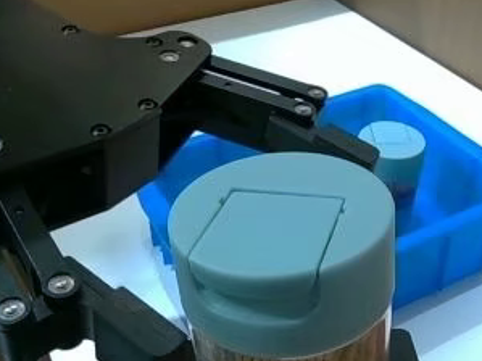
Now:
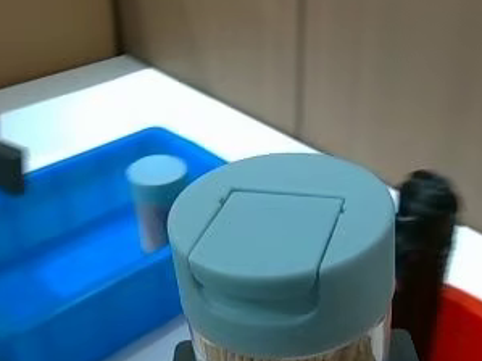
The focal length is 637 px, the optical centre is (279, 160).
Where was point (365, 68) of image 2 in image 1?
out of view
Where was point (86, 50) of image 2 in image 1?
out of view
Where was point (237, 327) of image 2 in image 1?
on the gripper
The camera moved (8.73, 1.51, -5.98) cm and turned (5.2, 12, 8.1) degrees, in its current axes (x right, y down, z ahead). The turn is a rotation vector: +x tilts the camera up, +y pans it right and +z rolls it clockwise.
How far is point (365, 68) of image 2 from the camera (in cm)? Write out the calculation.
Same point in image 1: out of view, so can't triangulate
Depth ≈ 64.5 cm
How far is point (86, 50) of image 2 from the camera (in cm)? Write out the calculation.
Same point in image 1: out of view, so can't triangulate
Depth ≈ 94.4 cm
